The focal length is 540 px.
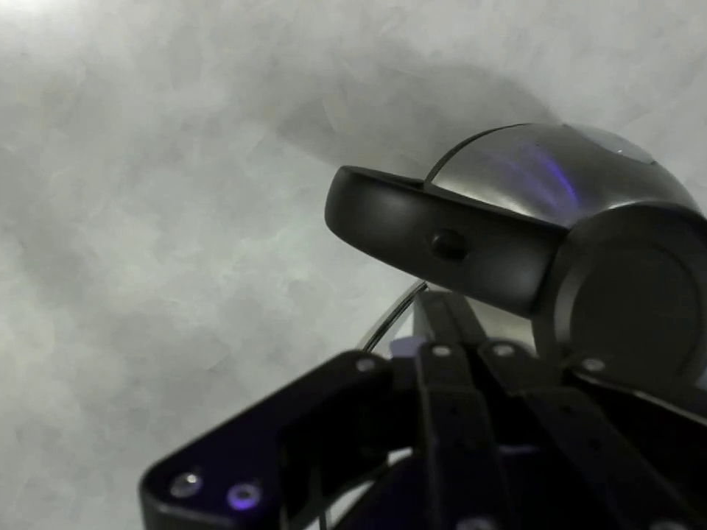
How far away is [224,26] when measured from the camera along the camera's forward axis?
444 millimetres

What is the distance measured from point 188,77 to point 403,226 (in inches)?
11.77

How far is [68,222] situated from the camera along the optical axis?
1.610 ft

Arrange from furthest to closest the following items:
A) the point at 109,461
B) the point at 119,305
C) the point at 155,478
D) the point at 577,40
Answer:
the point at 109,461 → the point at 119,305 → the point at 577,40 → the point at 155,478

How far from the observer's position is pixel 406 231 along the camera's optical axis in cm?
24.6

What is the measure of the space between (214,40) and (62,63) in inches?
5.30

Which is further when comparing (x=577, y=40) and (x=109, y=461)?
(x=109, y=461)

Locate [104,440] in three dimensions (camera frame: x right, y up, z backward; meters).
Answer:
(-0.250, -0.176, -0.539)

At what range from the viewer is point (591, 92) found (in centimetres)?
44.2

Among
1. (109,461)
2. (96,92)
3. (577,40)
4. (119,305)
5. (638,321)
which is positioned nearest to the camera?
(638,321)

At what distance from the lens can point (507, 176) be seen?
303mm

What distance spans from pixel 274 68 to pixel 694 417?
417 millimetres

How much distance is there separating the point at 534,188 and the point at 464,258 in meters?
0.076

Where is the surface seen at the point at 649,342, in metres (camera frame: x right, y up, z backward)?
(0.107, -0.028, -0.196)

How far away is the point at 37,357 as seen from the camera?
52.3cm

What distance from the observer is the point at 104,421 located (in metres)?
0.534

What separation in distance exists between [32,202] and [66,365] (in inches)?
6.26

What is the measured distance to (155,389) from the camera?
0.522 metres

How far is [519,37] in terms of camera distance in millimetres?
435

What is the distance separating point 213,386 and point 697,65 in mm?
500

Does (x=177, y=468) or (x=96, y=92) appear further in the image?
(x=96, y=92)

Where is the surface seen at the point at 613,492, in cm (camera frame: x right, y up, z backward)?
(3.6, -3.2, -7.6)
